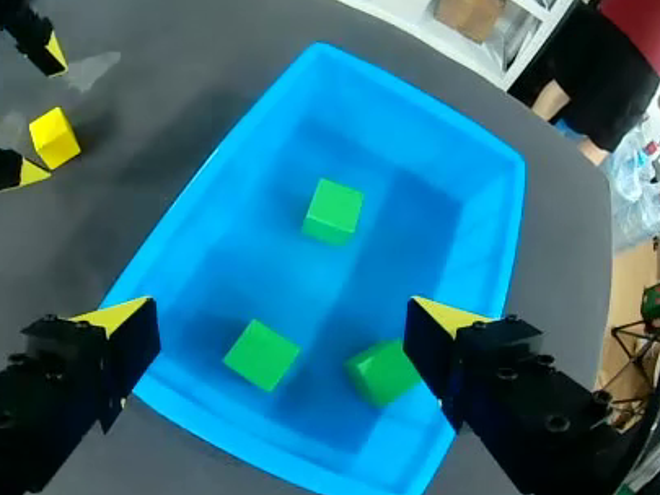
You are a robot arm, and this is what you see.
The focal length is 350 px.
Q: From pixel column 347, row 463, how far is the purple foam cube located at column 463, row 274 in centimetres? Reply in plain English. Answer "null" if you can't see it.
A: null
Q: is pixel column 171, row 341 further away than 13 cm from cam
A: Yes
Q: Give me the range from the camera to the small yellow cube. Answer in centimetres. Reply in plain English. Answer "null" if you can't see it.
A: Relative to the camera, the small yellow cube sits at a depth of 17.8 cm.
